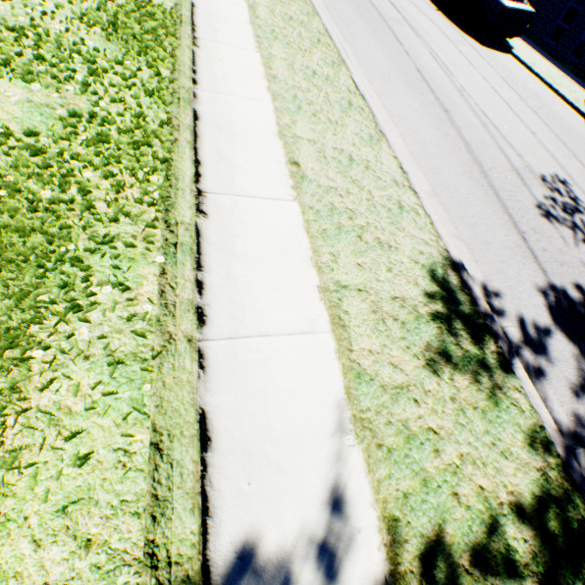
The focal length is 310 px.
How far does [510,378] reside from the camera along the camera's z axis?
3.16 m

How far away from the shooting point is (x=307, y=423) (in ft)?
7.94

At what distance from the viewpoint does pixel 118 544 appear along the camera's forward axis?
1869 millimetres

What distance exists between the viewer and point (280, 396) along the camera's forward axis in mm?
2486

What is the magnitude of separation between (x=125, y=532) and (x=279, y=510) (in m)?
0.93

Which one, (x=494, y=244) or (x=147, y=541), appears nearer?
(x=147, y=541)

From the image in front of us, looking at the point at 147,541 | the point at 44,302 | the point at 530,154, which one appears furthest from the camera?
the point at 530,154

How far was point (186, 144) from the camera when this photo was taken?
3.90 metres

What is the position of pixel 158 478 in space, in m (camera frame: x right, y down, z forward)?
(-0.87, 1.21, 2.05)

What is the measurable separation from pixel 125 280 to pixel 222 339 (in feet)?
3.40

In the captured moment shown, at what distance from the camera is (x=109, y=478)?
2.03 m

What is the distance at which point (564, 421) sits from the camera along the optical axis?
3171 millimetres

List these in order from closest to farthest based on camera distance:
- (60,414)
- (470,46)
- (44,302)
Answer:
(60,414) < (44,302) < (470,46)

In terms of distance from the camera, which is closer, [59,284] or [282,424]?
[282,424]

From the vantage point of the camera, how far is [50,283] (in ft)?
8.57

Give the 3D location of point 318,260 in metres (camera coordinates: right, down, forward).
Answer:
(0.28, -0.34, 3.39)

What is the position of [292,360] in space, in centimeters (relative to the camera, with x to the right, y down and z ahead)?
(1, 58, 268)

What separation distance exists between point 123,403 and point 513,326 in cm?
421

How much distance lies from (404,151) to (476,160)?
67.4 inches

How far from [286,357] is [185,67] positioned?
192 inches

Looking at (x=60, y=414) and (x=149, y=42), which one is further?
(x=149, y=42)

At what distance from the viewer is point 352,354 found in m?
2.85

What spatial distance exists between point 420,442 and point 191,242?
107 inches
